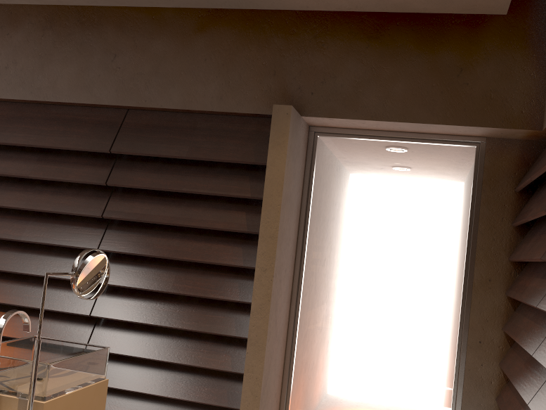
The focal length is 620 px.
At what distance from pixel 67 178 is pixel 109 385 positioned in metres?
1.21

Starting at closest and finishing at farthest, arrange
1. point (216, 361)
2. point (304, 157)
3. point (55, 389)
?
1. point (55, 389)
2. point (216, 361)
3. point (304, 157)

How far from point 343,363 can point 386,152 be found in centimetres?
124

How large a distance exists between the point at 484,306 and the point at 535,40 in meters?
1.42

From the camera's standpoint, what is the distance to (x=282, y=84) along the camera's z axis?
350 cm

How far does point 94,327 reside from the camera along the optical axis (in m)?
3.64

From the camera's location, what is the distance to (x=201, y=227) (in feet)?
11.4

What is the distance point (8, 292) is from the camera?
12.3 ft

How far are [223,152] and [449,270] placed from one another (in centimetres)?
143

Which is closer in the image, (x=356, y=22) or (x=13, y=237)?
(x=356, y=22)

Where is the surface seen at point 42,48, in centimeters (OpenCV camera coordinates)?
(-141, -96, 388)

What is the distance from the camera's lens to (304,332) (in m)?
3.62

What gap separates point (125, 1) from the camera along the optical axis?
342cm

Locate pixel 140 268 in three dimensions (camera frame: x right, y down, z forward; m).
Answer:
(-0.76, 0.37, 3.58)

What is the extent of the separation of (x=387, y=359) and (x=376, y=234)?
28.0 inches

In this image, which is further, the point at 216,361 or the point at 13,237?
the point at 13,237

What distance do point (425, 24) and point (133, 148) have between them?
176cm

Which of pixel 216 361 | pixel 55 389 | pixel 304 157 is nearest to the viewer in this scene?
pixel 55 389

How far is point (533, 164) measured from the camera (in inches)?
133

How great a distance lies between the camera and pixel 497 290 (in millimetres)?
3364

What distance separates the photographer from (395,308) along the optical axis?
11.5ft

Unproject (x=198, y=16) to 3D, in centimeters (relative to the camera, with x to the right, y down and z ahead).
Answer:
(-43, -109, 365)
